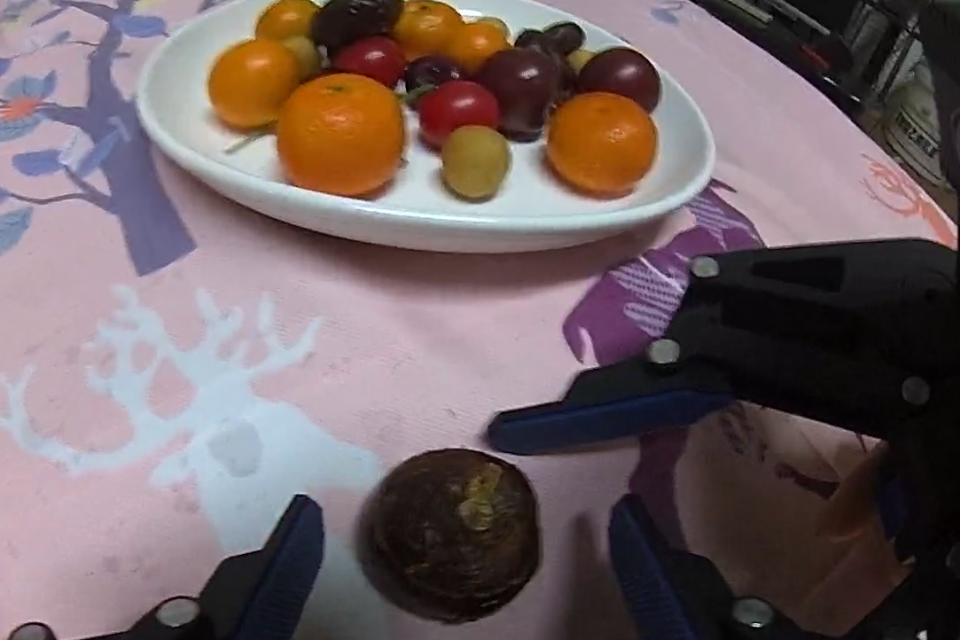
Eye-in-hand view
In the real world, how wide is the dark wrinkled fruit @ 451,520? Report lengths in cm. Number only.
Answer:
3.9
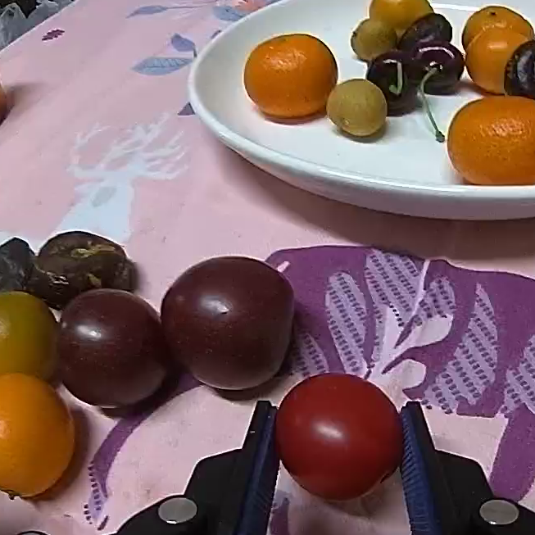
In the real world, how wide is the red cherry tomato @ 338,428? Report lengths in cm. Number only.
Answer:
2.8
